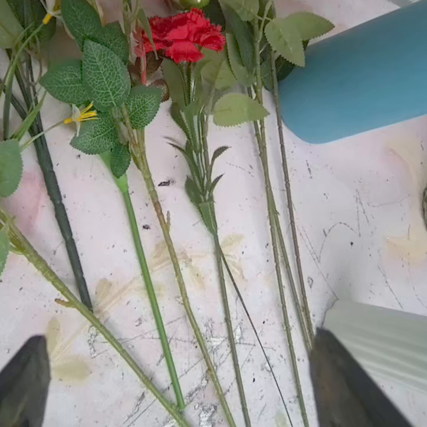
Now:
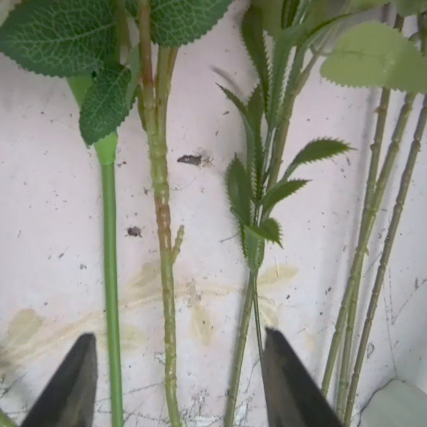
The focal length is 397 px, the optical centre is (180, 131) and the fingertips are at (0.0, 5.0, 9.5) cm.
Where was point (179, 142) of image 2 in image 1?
[157, 176]
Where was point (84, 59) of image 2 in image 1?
[106, 143]
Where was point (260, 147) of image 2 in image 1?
[197, 167]
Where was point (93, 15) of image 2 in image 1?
[106, 124]
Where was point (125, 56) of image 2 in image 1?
[122, 139]
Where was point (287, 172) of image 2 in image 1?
[214, 175]
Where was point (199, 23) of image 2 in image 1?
[150, 115]
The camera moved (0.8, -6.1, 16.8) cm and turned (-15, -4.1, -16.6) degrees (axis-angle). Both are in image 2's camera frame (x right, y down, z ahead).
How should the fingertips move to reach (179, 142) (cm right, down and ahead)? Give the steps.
In image 1: (157, 176)
Lens distortion: small
Corrected for the turn = (157, 176) rotated by (15, 4.1, 16.6) degrees = (188, 68)
Shift in y = 68 - 142 = -74 px
Pixels from centre = 68 - 131 = -63 px
Depth = (focal length * move down - pixels from centre * move ahead) / shift = (397 * (-6.1) - (-63) * 16.8) / (-74) = (-2421.7 - (-1058.4)) / (-74) = -1363.3 / (-74) = 18.4 cm
Right of the camera = (x - centre x) * depth / focal length = (179 - 180) * 18.4 / 397 = 0.0 cm
Down from the camera = (y - centre y) * depth / focal length = (142 - 131) * 18.4 / 397 = 0.5 cm
Offset = (right, down, depth) - fingertips = (0.0, 0.5, 18.4) - (0.0, 5.0, 9.5) = (0.0, -4.5, 8.9) cm
Is that point where the fingertips would close? no
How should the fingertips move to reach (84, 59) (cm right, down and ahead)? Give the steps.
In image 1: (106, 143)
Lens distortion: small
Corrected for the turn = (106, 143) rotated by (15, 4.1, 16.6) degrees = (148, 21)
Shift in x = 148 - 84 = 64 px
Pixels from centre = 148 - 180 = -32 px
Depth = (focal length * move right - pixels from centre * move ahead) / shift = (397 * 0.8 - (-32) * 16.8) / 64 = (317.6 - (-537.6)) / 64 = 855.2 / 64 = 13.4 cm
Right of the camera = (x - centre x) * depth / focal length = (84 - 180) * 13.4 / 397 = -3.2 cm
Down from the camera = (y - centre y) * depth / focal length = (59 - 131) * 13.4 / 397 = -2.4 cm
Offset = (right, down, depth) - fingertips = (-3.2, -2.4, 13.4) - (0.0, 5.0, 9.5) = (-3.2, -7.4, 3.9) cm
Is that point where the fingertips would close? no
